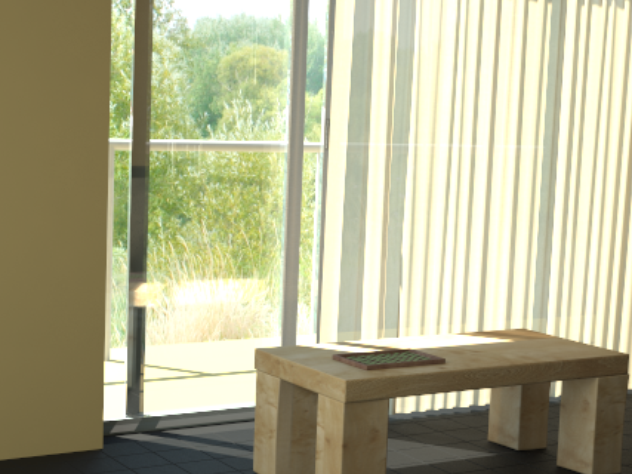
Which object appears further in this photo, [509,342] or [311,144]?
[311,144]

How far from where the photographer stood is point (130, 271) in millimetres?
4558

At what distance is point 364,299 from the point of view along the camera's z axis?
4850 mm

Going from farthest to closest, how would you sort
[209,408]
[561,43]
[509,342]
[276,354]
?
[561,43] > [209,408] > [509,342] > [276,354]

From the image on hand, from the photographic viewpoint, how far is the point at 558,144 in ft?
17.4

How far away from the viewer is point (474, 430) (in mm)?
4867

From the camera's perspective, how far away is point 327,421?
12.5ft

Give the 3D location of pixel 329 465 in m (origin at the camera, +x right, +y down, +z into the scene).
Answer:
(0.04, 0.66, 3.80)

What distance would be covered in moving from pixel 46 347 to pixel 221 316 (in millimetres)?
758

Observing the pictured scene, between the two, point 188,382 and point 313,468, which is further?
point 188,382

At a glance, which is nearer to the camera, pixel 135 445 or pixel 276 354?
pixel 276 354

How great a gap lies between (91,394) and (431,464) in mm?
1156

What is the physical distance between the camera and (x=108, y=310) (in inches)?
178

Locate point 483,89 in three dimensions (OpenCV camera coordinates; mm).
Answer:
(635, -560, 5034)

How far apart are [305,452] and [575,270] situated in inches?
69.3

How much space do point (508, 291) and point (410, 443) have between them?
0.90 metres

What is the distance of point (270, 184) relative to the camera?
4825 mm

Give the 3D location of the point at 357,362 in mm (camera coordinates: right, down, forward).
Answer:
(123, 374, 3921)

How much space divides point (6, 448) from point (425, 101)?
77.3 inches

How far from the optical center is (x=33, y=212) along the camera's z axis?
4.16 m

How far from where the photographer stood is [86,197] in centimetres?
425

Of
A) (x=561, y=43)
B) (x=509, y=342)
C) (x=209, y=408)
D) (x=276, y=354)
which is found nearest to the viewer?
(x=276, y=354)

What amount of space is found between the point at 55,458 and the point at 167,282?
763 millimetres
